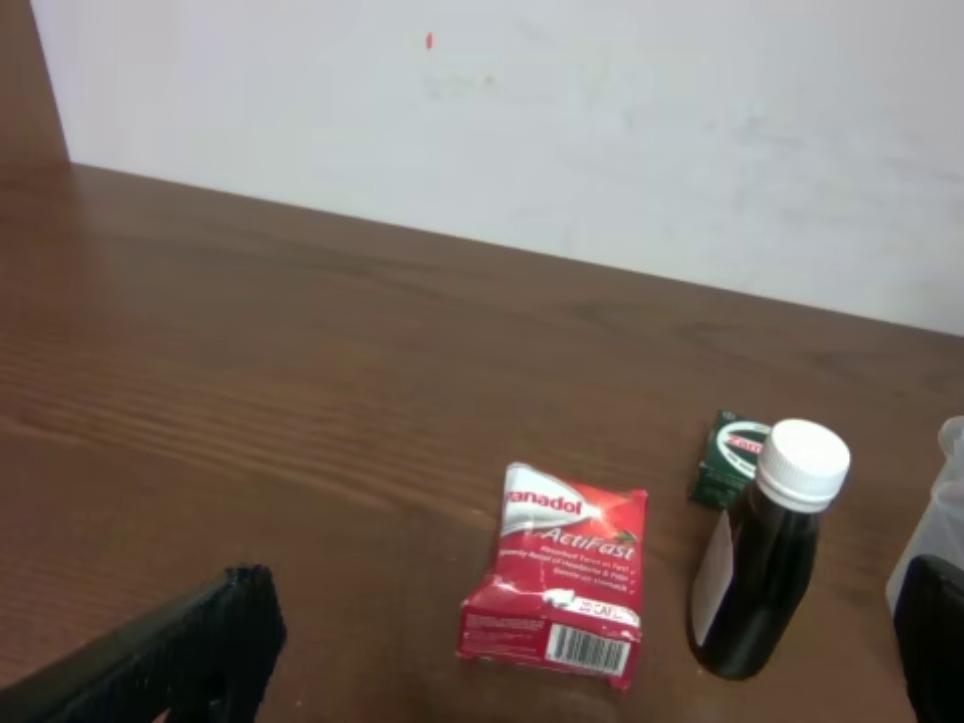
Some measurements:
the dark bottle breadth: 40 millimetres
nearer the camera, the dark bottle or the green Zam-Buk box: the dark bottle
